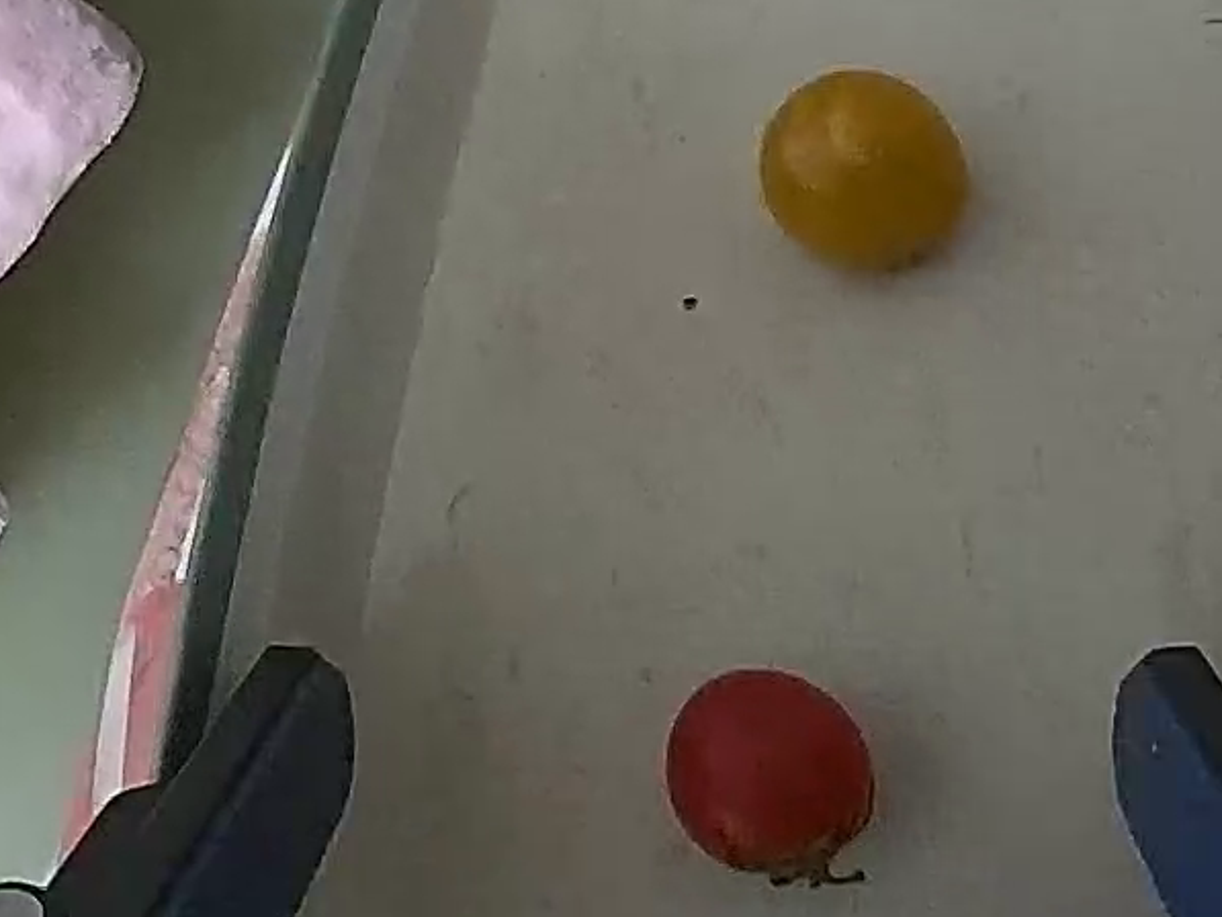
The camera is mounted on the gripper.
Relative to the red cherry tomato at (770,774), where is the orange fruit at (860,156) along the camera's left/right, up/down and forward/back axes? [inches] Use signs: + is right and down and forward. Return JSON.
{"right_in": 0.4, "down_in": -2.4, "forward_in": 1.0}
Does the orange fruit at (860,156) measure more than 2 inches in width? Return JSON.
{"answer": false}
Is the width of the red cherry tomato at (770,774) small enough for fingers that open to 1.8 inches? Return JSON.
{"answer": true}
